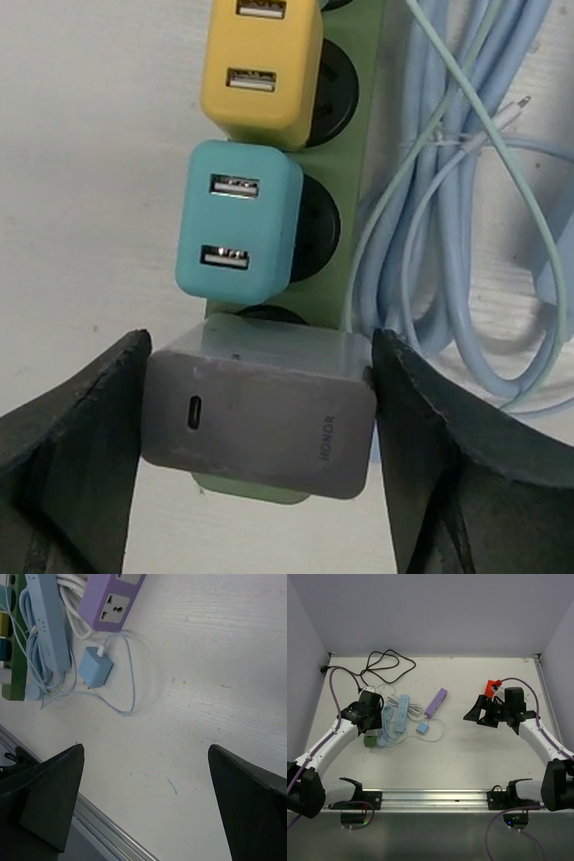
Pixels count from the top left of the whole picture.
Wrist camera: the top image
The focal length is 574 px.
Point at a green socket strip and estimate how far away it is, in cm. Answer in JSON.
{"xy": [354, 166], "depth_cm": 18.5}
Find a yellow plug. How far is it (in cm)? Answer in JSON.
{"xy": [259, 56], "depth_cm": 14.0}
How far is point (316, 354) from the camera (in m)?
0.14
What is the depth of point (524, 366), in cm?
24.3
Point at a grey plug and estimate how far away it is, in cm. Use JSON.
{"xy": [259, 416], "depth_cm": 12.2}
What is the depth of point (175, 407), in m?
0.12
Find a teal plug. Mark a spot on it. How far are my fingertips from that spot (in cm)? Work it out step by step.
Where the fingertips would meet: at (265, 338), depth ≈ 14.8 cm
Teal plug: at (241, 227), depth ≈ 14.2 cm
Forward = object depth - fingertip depth = 14.2 - 14.8 = -0.6 cm
Right of the fingertips ≈ -0.6 cm
Down from the fingertips ≈ -2.8 cm
Straight-line distance = √(forward² + right² + down²) = √((-0.6)² + (-0.6)² + (-2.8)²) = 2.9 cm
